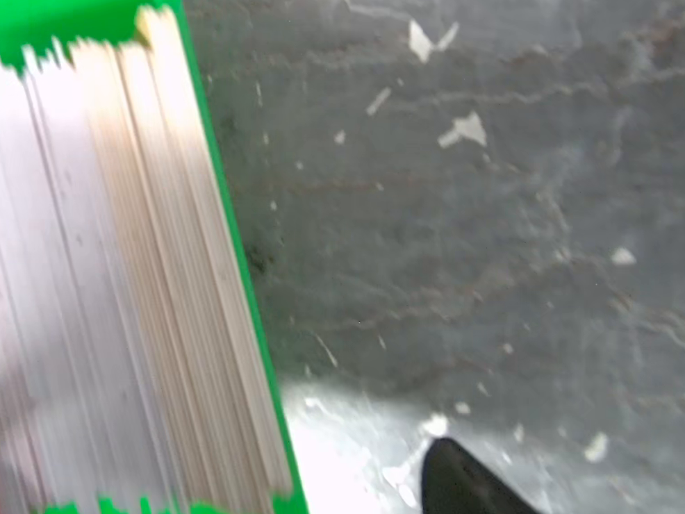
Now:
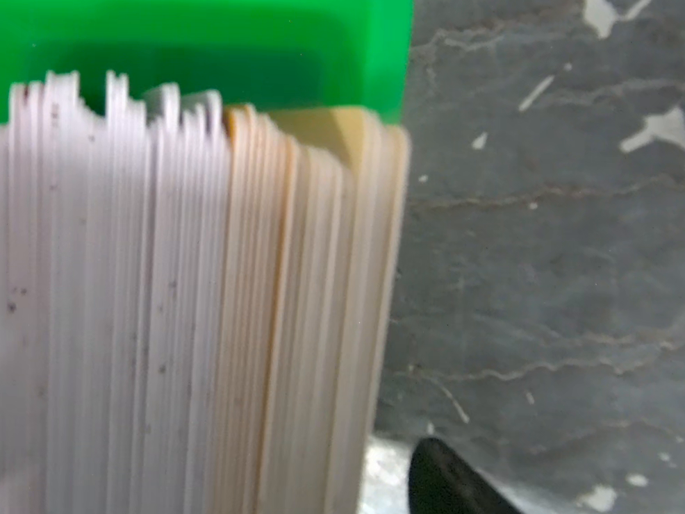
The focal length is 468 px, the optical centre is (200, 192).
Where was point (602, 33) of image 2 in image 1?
[422, 58]
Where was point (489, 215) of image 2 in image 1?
[348, 194]
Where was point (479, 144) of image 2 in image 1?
[340, 139]
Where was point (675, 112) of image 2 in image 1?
[474, 117]
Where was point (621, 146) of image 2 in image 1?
[439, 141]
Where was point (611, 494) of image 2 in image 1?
[444, 421]
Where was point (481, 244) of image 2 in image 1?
[343, 217]
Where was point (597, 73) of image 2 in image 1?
[420, 87]
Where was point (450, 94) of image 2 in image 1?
[318, 100]
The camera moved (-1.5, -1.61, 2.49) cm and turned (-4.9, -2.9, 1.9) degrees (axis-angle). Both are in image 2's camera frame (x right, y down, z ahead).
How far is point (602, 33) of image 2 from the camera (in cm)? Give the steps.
In image 1: (422, 58)
Lens distortion: small, but non-square pixels can throw off triangulation
Depth ≈ 9.0 cm
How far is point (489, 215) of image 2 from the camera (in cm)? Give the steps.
In image 1: (348, 194)
Lens distortion: small
Corrected for the turn = (348, 194) rotated by (4.9, 2.9, -1.9) degrees = (374, 148)
Disparity in x = 374 − 489 = -115 px
Pixels from centre = 374 − 200 = 174 px
Depth = (focal length × move right − pixels from centre × move ahead) ÷ disparity = (468 × (-1.5) − 174 × 2.49) ÷ (-115) = (-702 − 433.26) ÷ (-115) = -1135.26 ÷ (-115) = 9.9 cm
